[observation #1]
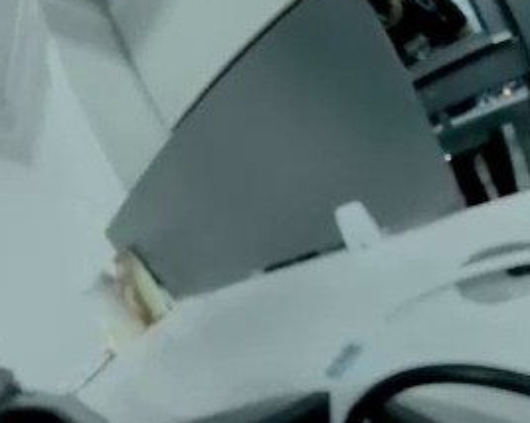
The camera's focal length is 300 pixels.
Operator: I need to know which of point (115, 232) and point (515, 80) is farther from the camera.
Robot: I think point (115, 232).
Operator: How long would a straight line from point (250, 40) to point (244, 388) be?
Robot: My estimate is 67.4 centimetres.
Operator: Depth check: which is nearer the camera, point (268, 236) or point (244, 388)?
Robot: Point (244, 388), by the look of it.
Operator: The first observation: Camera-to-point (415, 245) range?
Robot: Somewhere near 25.9 centimetres.
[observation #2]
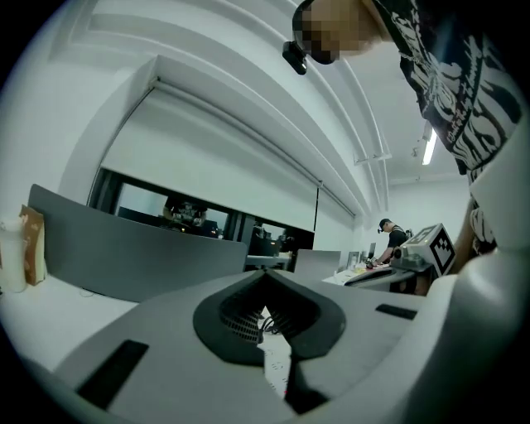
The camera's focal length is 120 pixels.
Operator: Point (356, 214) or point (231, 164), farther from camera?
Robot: Point (356, 214) is the more distant one.
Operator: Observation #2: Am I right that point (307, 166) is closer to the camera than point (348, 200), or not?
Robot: Yep.
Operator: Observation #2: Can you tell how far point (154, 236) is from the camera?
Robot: Roughly 27.4 centimetres.
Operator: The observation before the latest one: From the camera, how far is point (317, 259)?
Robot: Its depth is about 39.4 centimetres.
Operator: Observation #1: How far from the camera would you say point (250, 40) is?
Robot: 64.6 centimetres from the camera.
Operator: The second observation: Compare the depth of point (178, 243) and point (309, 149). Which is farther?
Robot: Point (309, 149), it's more distant.
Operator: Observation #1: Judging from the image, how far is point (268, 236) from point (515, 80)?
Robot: About 51.8 centimetres apart.
